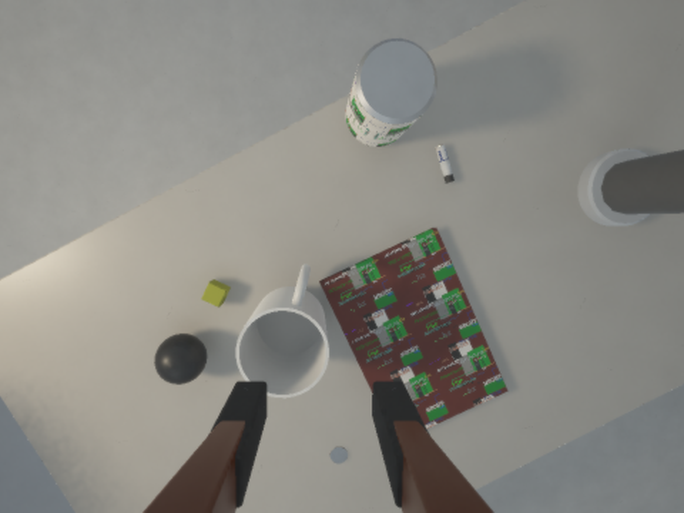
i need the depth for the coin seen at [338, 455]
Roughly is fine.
0.48 m.
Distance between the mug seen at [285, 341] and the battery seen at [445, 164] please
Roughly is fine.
0.28 m.
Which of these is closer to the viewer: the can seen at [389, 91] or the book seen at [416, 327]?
The can.
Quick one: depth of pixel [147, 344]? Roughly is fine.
0.45 m.
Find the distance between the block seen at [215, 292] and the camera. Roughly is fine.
0.42 m.
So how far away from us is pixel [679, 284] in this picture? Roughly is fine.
0.49 m.
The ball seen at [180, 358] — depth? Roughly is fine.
0.40 m.
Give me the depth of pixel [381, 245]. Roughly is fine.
0.46 m.
